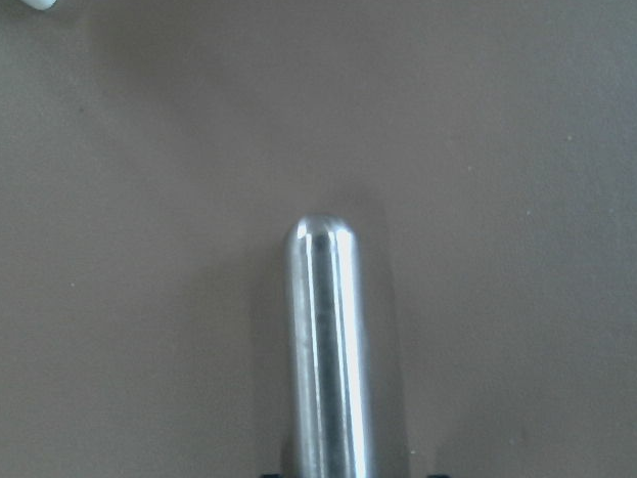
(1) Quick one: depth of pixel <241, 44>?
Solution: 0.166 m
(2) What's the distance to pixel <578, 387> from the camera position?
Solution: 0.151 m
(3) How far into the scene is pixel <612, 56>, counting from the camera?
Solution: 0.159 m
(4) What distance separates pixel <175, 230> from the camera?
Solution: 0.162 m
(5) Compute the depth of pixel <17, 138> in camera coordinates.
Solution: 0.167 m
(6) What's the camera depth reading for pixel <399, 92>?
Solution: 0.162 m
